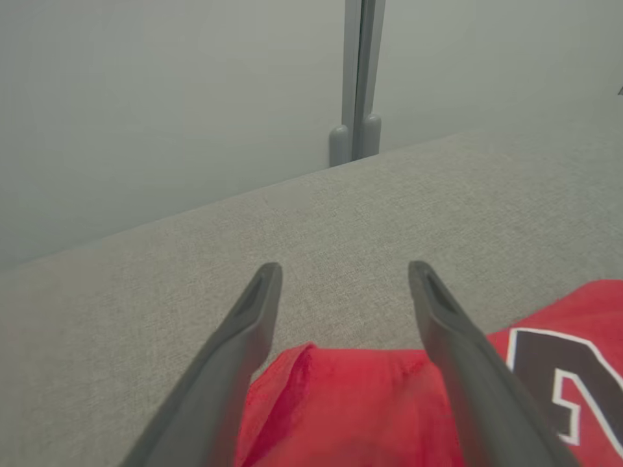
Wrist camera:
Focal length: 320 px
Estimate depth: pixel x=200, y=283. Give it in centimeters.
around 21.9 cm
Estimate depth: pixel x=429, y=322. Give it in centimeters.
around 7.9 cm
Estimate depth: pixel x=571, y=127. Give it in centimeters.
around 34.1 cm
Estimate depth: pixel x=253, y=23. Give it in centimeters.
around 40.9 cm
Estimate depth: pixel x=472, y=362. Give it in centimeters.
around 6.4 cm
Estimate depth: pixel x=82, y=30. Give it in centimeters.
around 34.8 cm
